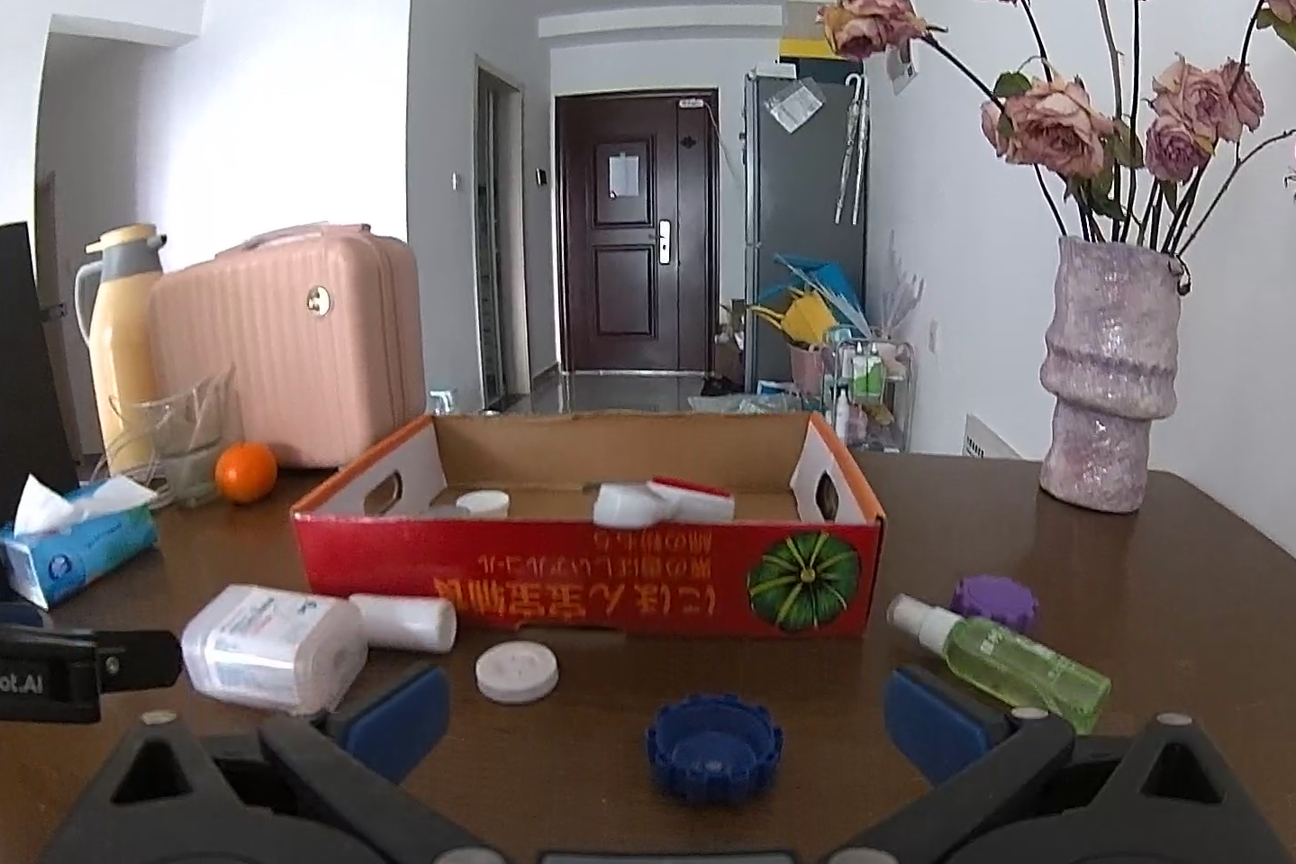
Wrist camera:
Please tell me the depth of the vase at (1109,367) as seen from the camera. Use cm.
47.4 centimetres.

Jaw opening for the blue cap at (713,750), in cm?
5.4 centimetres.

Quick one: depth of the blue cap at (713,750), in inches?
10.6 inches.

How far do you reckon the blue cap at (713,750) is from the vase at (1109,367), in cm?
46.8 centimetres.

